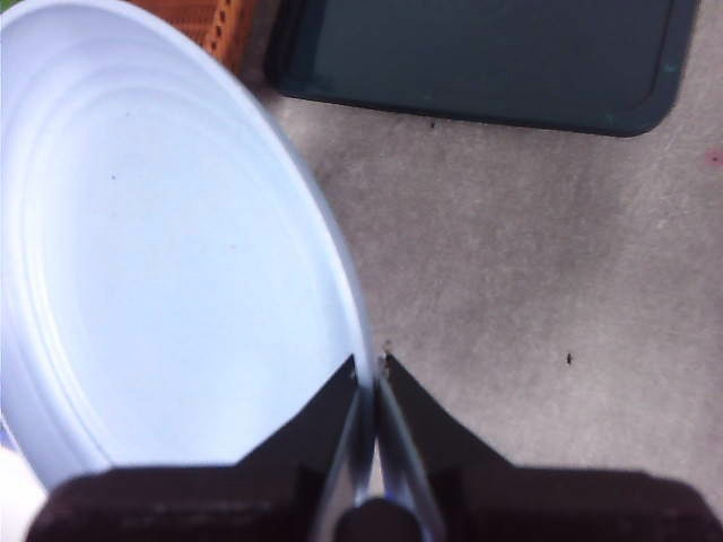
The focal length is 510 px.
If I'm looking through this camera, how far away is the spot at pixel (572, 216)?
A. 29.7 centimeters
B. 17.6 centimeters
A
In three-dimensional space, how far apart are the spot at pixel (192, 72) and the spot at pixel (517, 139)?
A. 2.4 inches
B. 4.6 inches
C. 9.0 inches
C
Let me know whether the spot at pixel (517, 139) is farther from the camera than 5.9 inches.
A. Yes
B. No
A
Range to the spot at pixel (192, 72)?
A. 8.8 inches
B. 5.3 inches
B
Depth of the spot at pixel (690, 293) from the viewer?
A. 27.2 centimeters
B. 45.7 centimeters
A
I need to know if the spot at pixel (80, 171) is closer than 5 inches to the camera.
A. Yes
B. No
B
